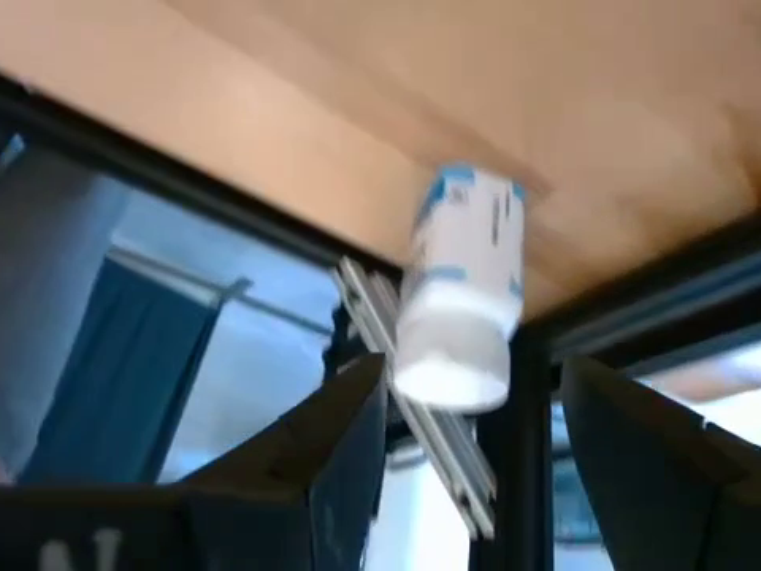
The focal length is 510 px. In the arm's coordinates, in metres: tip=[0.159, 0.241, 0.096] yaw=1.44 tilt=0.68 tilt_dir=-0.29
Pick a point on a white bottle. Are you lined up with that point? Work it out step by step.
White bottle: at (462, 292)
Going straight down, the gripper lands at: (510, 67)
Error right in the picture: about -0.006 m
Error up in the picture: about -0.043 m
Picture right, in the arm's axes = (cos(yaw), sin(yaw)) = (cos(1.44), sin(1.44)) = (0.130, 0.991)
Picture up, in the arm's axes = (-sin(yaw), cos(yaw)) = (-0.991, 0.130)
Move = error right * picture right + error up * picture up = -0.006 * (0.130, 0.991) + (-0.043) * (-0.991, 0.130) = (0.042, -0.012) m
Goal = tip + move = (0.159, 0.241) + (0.042, -0.012) = (0.201, 0.229) m
Distance to move = sqrt(0.042^2 + (-0.012)^2) = 0.044 m
Lined up (within 0.02 m)? 0.044 >= 0.02, so no
